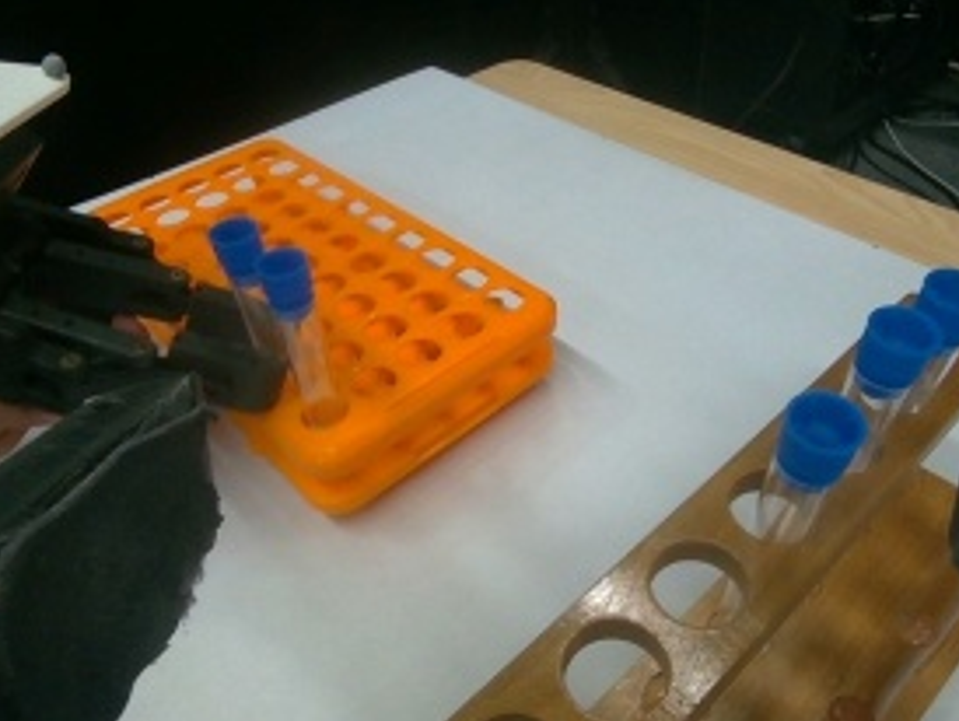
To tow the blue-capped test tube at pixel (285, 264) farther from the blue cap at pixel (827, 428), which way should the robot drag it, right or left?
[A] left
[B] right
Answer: A
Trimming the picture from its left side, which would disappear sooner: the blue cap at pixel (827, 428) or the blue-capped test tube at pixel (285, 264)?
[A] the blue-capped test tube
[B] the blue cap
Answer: A
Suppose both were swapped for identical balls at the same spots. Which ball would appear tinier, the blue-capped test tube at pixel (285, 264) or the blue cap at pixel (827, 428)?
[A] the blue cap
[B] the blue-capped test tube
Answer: B
